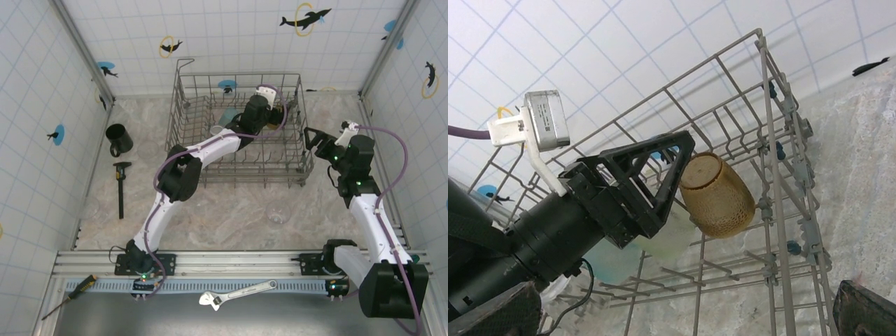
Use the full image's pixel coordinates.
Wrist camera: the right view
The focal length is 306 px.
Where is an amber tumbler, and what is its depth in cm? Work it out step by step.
Pixel: (717, 197)
Edge pixels: (690, 216), (739, 177)
Apparent size = sqrt((739 - 690)**2 + (216 - 177)**2) = 63 px
Physical size ~ 6.6 cm
Depth = focal length * physical size / apparent size = 306 * 6.6 / 63 = 32.1 cm
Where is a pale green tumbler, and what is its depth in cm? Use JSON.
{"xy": [665, 242], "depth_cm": 38.1}
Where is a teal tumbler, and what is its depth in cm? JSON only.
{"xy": [607, 265], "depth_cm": 41.3}
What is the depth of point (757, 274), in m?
0.357
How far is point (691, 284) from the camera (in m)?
0.403
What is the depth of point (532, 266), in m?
0.218
